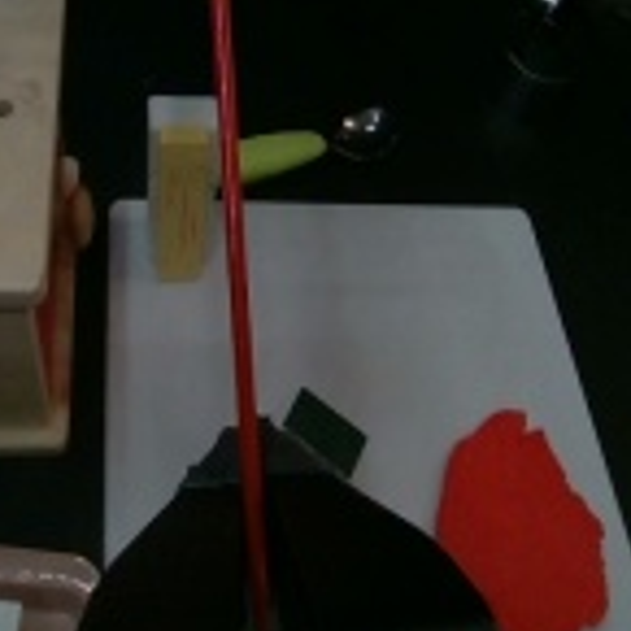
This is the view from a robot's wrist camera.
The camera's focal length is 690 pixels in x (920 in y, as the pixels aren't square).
- the white board @ (411, 311) distance from lens: 41.7 cm
- depth to point (76, 80): 44.5 cm
- point-to-point distance point (271, 385)–the white board @ (411, 311): 9.6 cm
- point (84, 258) or point (328, 76) farther away: point (328, 76)
- point (63, 563) depth from viewpoint: 30.2 cm
- point (271, 385) camera range: 37.4 cm
